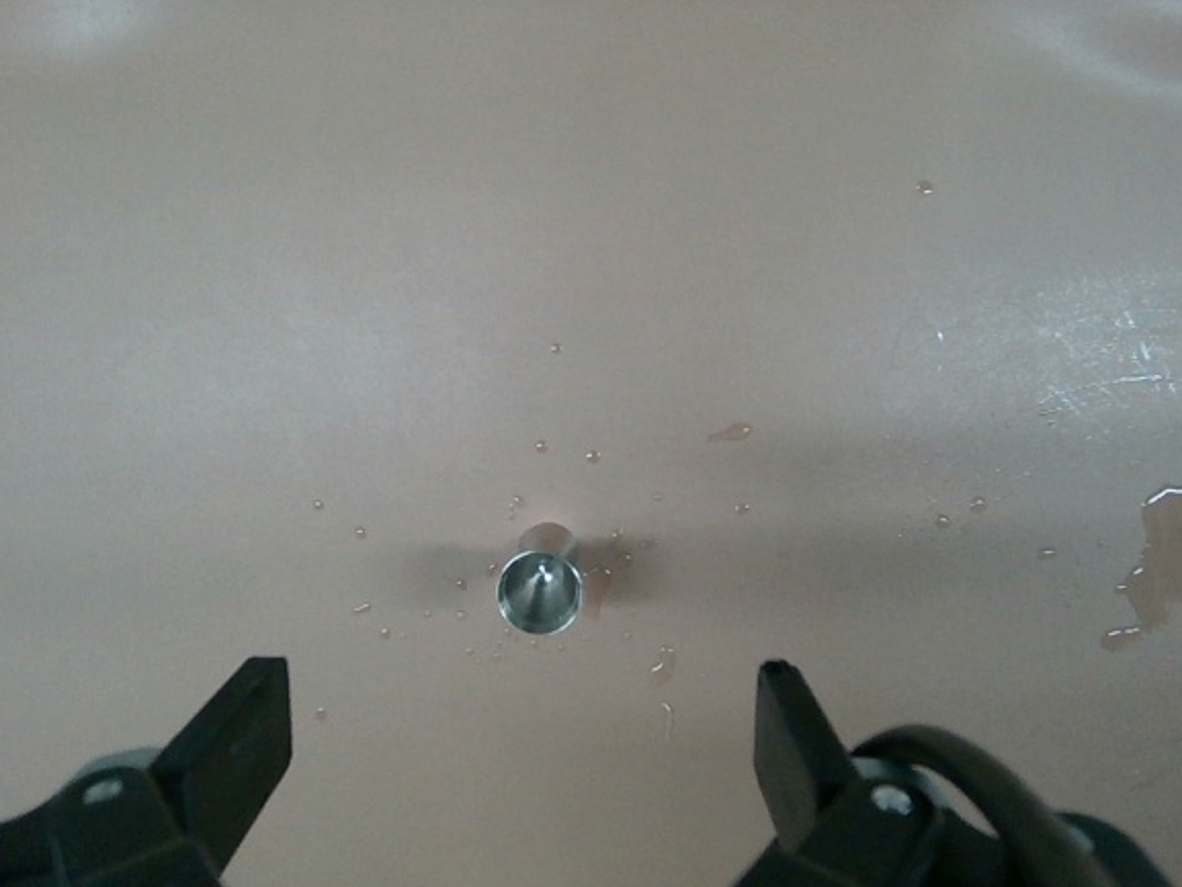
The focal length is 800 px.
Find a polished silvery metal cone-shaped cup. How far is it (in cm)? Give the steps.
Position in the image: (541, 590)
Opposite edges: (500, 578), (580, 578)
Apparent span = 580 - 500 = 80 px
Physical span ≈ 4.5 cm
Distance from the camera = focal length * physical span / apparent span = 800 * 4.5 / 80 = 45.0 cm
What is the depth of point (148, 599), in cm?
56.0
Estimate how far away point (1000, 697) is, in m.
0.558
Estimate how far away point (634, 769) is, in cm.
55.9
